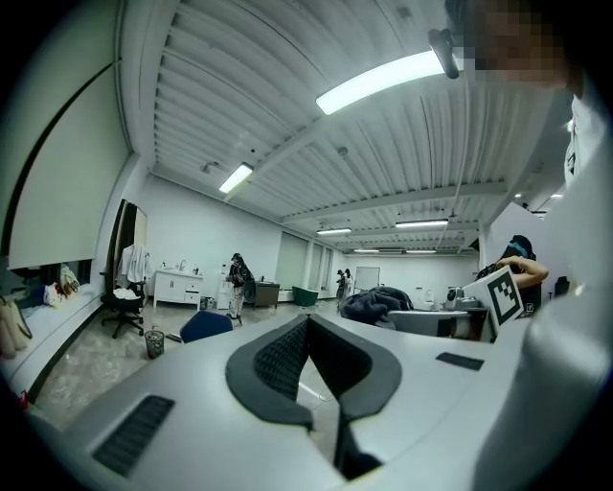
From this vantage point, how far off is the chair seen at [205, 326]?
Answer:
0.92 m
